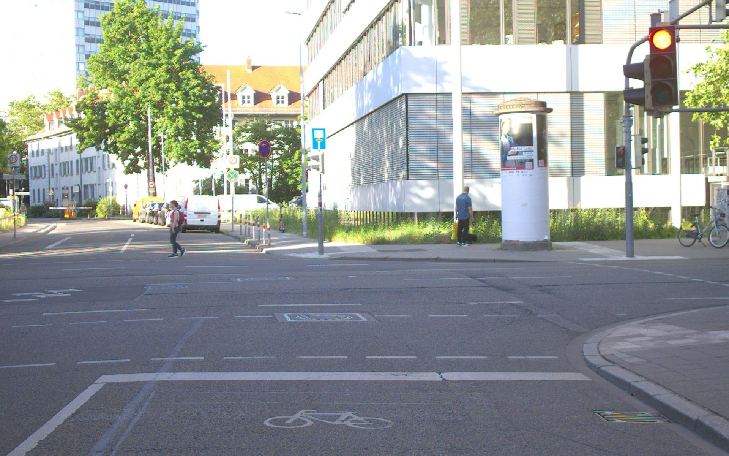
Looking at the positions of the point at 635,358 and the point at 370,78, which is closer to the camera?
the point at 635,358

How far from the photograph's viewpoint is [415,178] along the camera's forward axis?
156ft

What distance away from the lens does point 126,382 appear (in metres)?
11.2

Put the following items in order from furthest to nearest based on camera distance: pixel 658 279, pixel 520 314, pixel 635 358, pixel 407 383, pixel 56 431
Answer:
pixel 658 279 > pixel 520 314 > pixel 635 358 > pixel 407 383 > pixel 56 431

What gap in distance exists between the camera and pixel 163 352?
1334cm

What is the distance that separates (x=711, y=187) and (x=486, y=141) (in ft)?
28.1

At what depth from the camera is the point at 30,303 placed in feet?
66.2

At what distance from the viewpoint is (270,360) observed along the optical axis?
12.6 metres

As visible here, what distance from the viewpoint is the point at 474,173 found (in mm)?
43251

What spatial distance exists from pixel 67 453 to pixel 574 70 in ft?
135

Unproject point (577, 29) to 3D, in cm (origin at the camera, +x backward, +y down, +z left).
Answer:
(-5100, -753, -845)

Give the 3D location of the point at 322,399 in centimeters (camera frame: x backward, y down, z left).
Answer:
(-1022, 138, 31)

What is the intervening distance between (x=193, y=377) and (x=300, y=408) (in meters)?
1.89

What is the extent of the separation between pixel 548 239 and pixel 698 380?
2541cm

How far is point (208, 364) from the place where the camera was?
12220 mm

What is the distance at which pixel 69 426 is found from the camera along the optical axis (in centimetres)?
904

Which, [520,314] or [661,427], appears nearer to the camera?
[661,427]

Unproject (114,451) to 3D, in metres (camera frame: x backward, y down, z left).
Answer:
(-8.08, 1.41, 1.54)

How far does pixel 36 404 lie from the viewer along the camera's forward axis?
1024 centimetres

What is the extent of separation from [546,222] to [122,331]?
22.2m

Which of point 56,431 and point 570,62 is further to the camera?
point 570,62

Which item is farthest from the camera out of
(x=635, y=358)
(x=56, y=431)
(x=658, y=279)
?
(x=658, y=279)

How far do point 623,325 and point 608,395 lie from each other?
558cm
